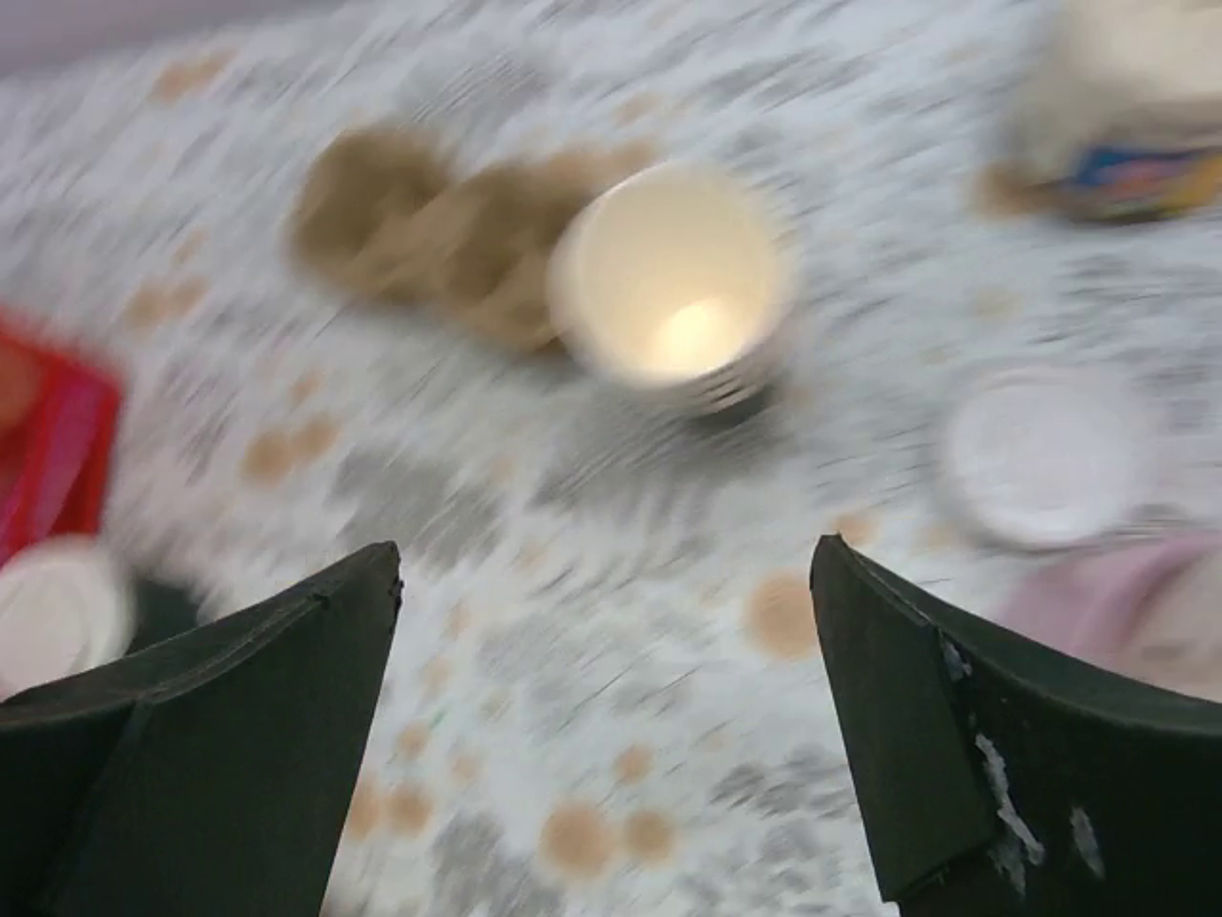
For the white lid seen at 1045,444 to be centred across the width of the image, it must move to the left.
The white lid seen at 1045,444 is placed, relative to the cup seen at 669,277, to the right in this shot.
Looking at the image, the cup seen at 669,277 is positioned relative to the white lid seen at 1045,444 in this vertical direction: up.
